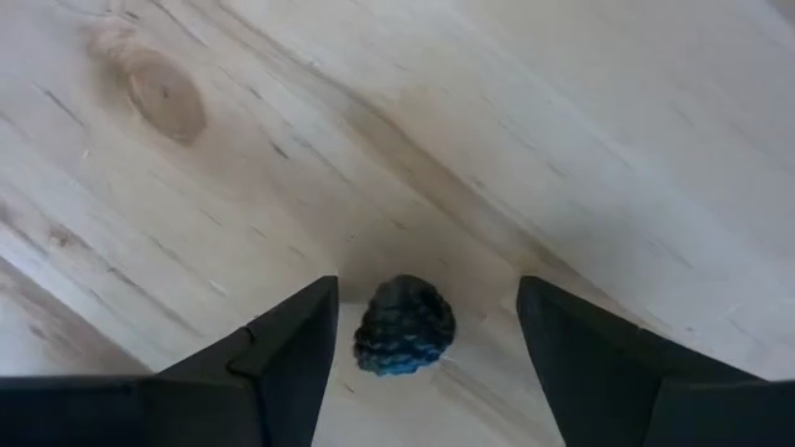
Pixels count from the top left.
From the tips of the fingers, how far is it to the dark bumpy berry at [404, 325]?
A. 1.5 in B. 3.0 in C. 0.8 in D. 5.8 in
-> C
